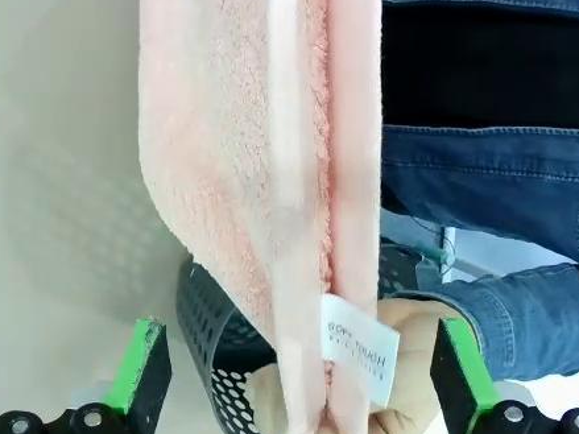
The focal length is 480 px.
Tell which is farther away: the spot at [152, 217] or the spot at [555, 186]. Tell me briefly.
The spot at [152, 217] is the more distant one.
Tell me if the spot at [127, 52] is nearer to the camera than 20 centimeters.
no
distance from camera to the spot at [136, 23]? Use centimeters. Tell me briefly.
The spot at [136, 23] sits about 47.5 centimeters away.
Please tell me the depth of the spot at [94, 1] as seen from the camera. Use centimeters. Tell me briefly.
Looks like 44.7 centimeters.
